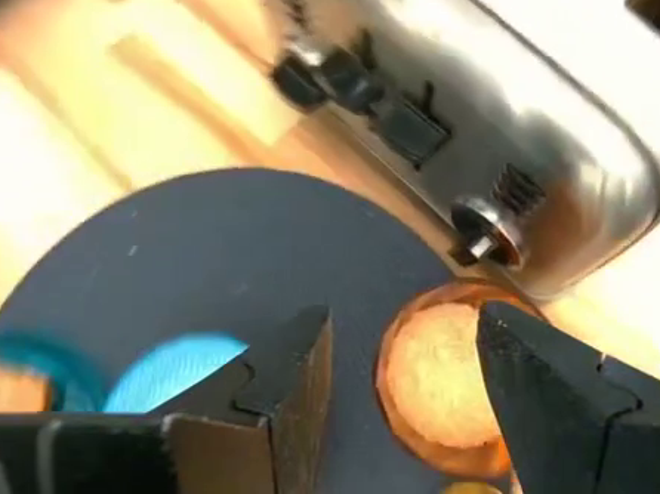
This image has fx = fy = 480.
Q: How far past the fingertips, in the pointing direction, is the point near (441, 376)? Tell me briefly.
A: 11.4 cm more.
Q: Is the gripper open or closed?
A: The gripper is open.
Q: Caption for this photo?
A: Robot gripper above a dark round surface
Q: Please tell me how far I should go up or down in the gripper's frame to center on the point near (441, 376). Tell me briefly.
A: The point near (441, 376) is 10.5 cm down.
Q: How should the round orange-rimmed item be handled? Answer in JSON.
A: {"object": "round orange-rimmed item", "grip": "gentle", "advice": "grasp by the rim and keep it level"}
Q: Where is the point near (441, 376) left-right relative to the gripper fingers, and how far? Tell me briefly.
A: Roughly 3.0 cm to the right for the point near (441, 376).
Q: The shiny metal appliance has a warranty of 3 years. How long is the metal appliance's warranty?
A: The metal appliance's warranty is 3 years.
